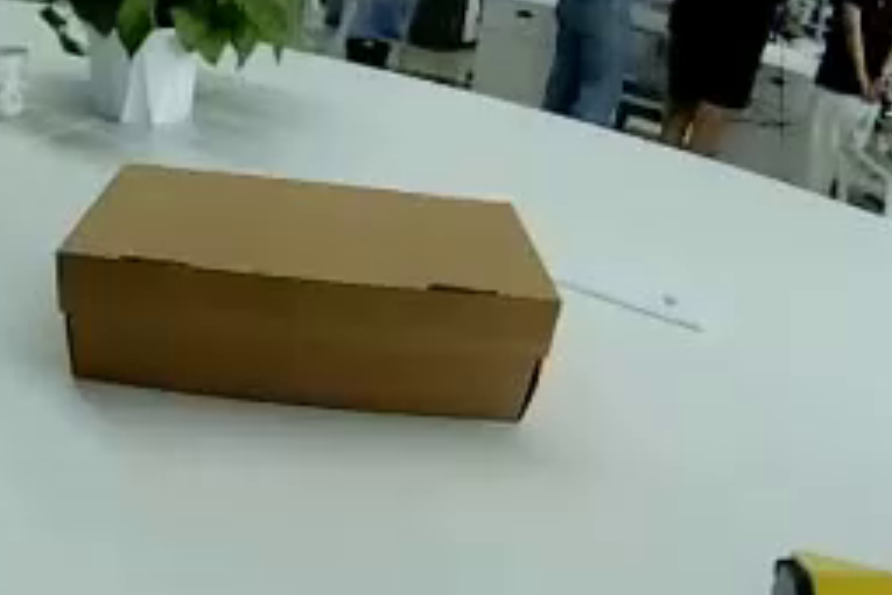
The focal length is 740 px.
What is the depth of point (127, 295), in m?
0.41
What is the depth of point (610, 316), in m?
0.60
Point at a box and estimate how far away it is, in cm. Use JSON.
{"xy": [253, 288], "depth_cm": 41.1}
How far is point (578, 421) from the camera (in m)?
0.46
